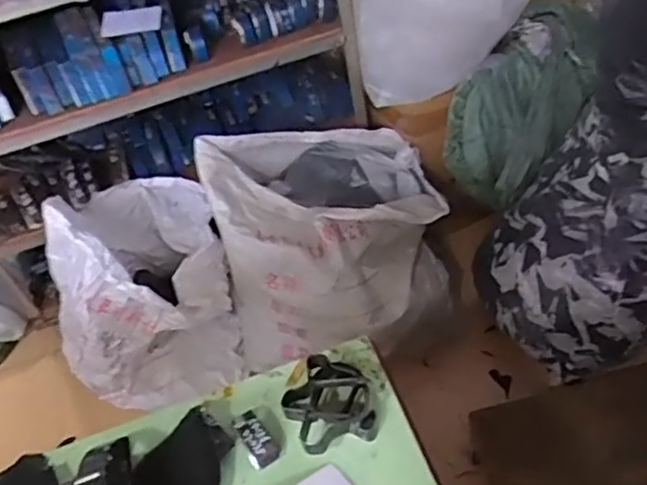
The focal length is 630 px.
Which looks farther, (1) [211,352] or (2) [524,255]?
(1) [211,352]

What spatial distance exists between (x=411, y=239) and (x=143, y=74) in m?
0.79

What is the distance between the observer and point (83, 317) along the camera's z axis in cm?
143.7

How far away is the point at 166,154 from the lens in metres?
1.66

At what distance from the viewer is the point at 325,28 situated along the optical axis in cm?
152.9

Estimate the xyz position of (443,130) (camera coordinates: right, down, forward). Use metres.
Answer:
(0.312, -0.291, 1.636)

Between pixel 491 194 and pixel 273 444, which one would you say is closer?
pixel 273 444

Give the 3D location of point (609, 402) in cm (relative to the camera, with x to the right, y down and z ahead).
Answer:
(65.5, 36.5, 143.7)

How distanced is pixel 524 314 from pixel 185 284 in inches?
32.94

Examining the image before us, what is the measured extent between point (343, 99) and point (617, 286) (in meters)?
0.83

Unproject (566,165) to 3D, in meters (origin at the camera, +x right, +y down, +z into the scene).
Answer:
(0.572, -0.182, 1.482)

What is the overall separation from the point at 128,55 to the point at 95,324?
0.61 m

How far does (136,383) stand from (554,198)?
1.11 m

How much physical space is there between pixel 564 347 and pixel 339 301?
1.768 ft

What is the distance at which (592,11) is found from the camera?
5.026 ft

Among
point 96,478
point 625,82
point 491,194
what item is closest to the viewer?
point 96,478

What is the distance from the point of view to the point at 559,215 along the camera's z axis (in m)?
1.47

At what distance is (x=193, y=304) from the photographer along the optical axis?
156.3 cm

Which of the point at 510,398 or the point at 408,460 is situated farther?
the point at 510,398

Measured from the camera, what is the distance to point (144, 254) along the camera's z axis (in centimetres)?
175.4

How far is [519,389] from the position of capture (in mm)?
1558

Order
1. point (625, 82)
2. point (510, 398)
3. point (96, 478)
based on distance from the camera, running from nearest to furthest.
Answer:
1. point (96, 478)
2. point (625, 82)
3. point (510, 398)

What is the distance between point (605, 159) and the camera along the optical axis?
1375 mm
